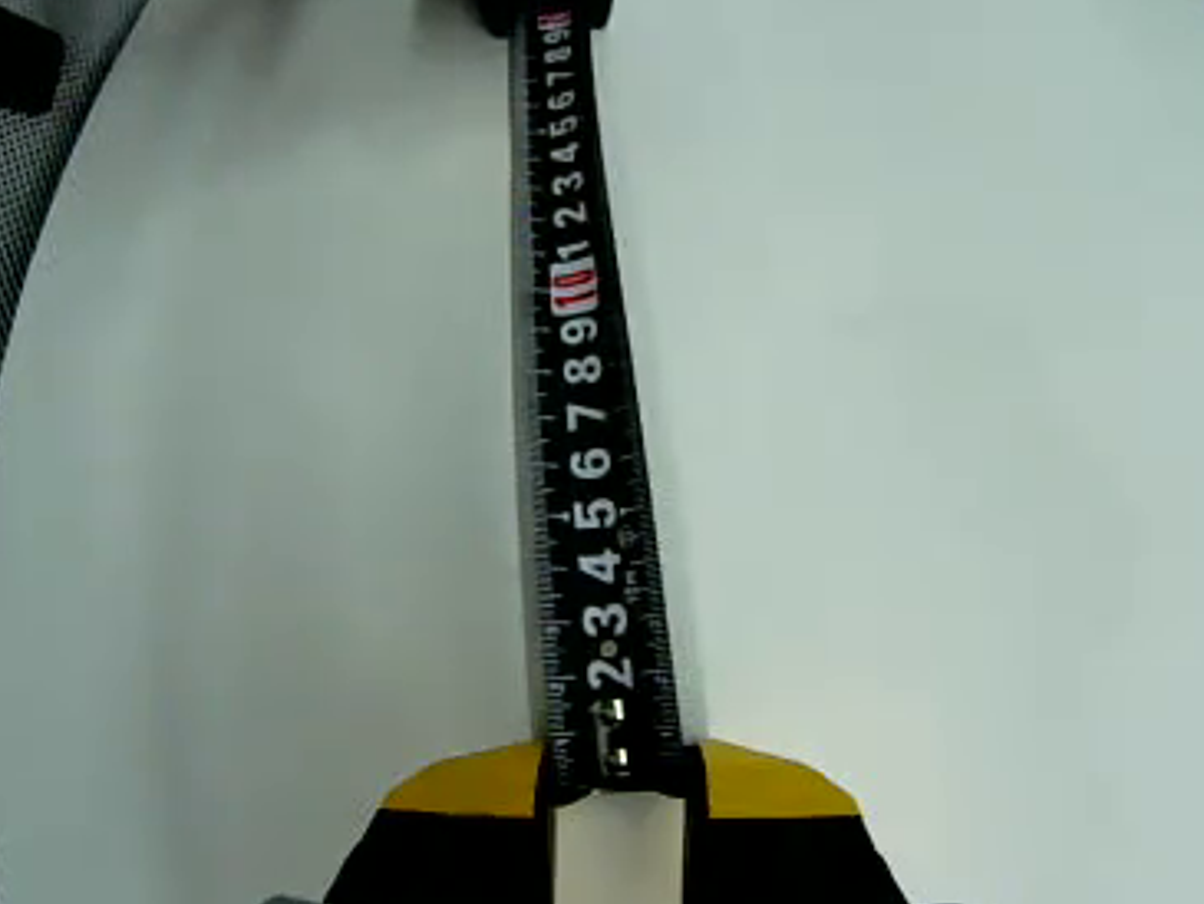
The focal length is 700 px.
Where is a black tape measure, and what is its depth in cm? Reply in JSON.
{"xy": [608, 697], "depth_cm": 11.1}
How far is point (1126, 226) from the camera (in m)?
0.172
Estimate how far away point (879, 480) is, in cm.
14.6
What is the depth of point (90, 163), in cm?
19.3
